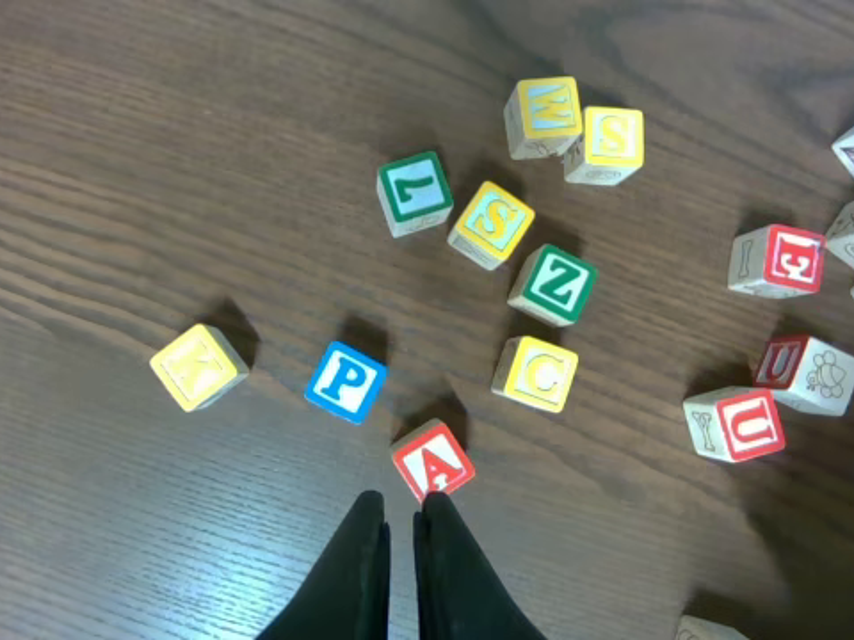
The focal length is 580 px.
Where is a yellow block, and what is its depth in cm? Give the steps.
Pixel: (612, 141)
Edges: (586, 136), (643, 136)
Size in the image = 643 - 586 = 57 px
Physical size: about 2.9 cm
Distance = focal length * physical size / size in the image = 580 * 2.9 / 57 = 29.5 cm
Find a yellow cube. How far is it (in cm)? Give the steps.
Pixel: (538, 365)
Edges: (501, 361), (570, 384)
Size in the image = sqrt((570 - 501)^2 + (384 - 361)^2) = 73 px
Physical size: about 3.4 cm
Distance = focal length * physical size / size in the image = 580 * 3.4 / 73 = 27.0 cm
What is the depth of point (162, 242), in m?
0.30
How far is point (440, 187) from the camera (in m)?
0.28
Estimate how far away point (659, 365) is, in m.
0.31
